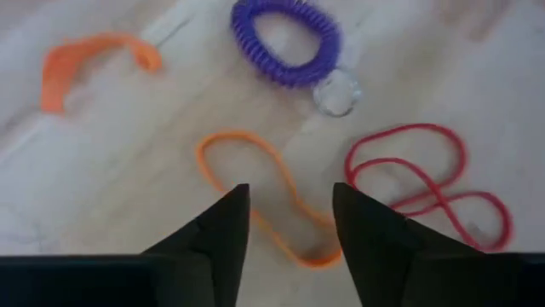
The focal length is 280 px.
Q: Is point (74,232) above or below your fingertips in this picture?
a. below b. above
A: a
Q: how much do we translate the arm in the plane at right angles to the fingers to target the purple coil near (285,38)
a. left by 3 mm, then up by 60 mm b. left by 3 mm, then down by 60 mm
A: a
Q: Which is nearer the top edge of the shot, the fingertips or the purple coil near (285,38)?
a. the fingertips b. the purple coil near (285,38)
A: b
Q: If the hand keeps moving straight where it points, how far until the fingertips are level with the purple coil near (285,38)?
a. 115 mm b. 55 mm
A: b
